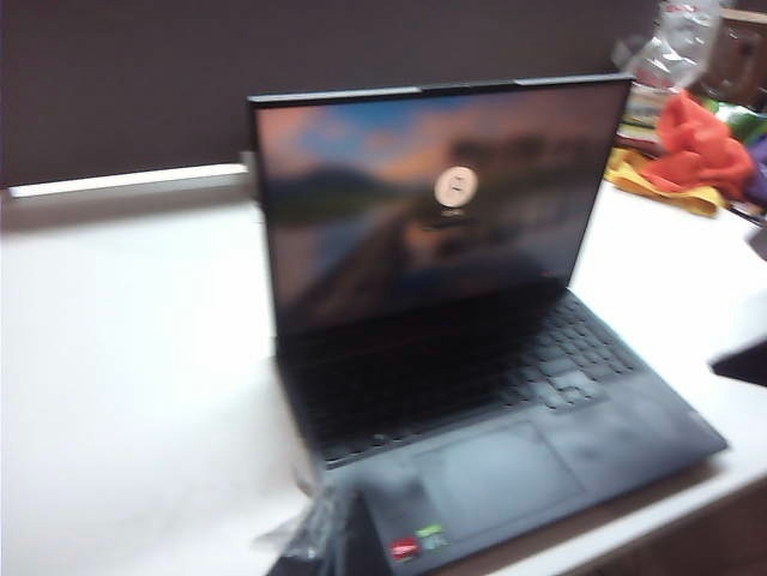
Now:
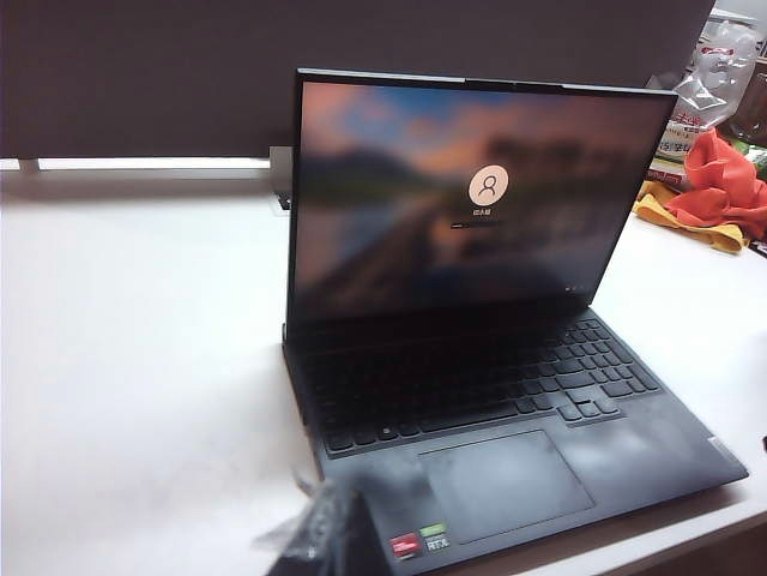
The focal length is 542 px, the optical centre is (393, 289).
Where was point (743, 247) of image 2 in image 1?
[720, 209]
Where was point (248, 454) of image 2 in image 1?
[246, 473]
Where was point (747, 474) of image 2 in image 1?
[726, 446]
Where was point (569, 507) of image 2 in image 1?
[557, 494]
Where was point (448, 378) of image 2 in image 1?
[435, 377]
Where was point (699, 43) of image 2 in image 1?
[663, 2]
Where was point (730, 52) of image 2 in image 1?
[694, 9]
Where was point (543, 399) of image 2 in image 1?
[527, 389]
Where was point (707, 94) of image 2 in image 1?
[674, 54]
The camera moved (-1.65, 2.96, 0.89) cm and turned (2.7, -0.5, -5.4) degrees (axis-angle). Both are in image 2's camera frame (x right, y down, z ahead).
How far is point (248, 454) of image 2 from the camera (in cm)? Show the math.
Same point in image 1: (246, 473)
Lens distortion: small
Corrected for the turn = (246, 473) rotated by (-2.7, 0.5, 5.4) degrees = (231, 487)
Parallax in y = 487 - 454 = 33 px
Pixels from centre = 487 - 289 = 198 px
Depth = (focal length * move down - pixels from centre * move ahead) / parallax = (542 * 2.96 - 198 * 0.89) / 33 = (1604.32 - 176.22) / 33 = 1428.1 / 33 = 43.3 cm
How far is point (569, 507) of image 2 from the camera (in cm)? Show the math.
Same point in image 1: (557, 494)
Lens distortion: small
Corrected for the turn = (557, 494) rotated by (-2.7, 0.5, 5.4) degrees = (544, 540)
Parallax in y = 540 - 507 = 33 px
Pixels from centre = 540 - 289 = 251 px
Depth = (focal length * move down - pixels from centre * move ahead) / parallax = (542 * 2.96 - 251 * 0.89) / 33 = (1604.32 - 223.39) / 33 = 1380.93 / 33 = 41.8 cm
